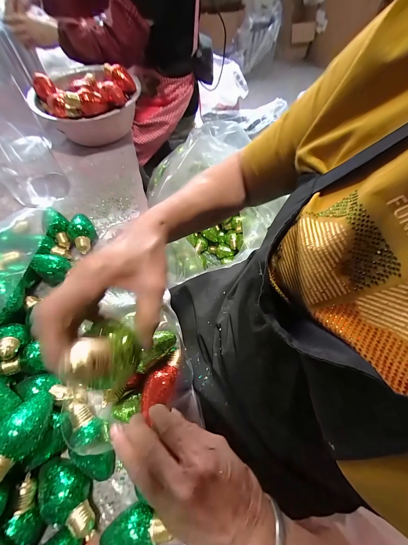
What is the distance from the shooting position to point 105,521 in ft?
0.954

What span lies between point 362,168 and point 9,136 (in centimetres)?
88.5

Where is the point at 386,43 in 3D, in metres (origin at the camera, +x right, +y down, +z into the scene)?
(0.114, -0.143, 0.140)

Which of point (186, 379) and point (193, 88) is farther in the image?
point (193, 88)

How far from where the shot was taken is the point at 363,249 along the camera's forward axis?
0.464 feet

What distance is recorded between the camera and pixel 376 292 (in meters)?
0.139

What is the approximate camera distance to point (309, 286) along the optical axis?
0.533 feet

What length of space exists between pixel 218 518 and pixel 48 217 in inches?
20.74

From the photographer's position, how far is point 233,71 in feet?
4.800

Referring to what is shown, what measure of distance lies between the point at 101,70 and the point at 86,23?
1.681ft

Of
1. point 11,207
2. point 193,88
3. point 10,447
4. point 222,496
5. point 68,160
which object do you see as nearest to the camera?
point 222,496

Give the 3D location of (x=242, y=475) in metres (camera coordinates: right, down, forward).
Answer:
(0.031, 0.160, 0.177)

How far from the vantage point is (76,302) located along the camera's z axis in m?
0.152

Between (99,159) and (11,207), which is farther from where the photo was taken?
(99,159)

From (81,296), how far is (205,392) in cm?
30.3

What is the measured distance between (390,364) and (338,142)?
0.520 ft

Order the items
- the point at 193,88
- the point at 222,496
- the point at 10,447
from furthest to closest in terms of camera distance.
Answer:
the point at 193,88 → the point at 10,447 → the point at 222,496

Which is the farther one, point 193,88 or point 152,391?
point 193,88

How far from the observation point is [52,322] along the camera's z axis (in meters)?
0.145

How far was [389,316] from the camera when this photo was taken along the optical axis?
0.133 m

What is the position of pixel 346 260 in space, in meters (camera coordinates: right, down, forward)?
(0.094, -0.008, 0.147)

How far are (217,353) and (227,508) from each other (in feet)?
0.661

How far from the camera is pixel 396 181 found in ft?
0.423
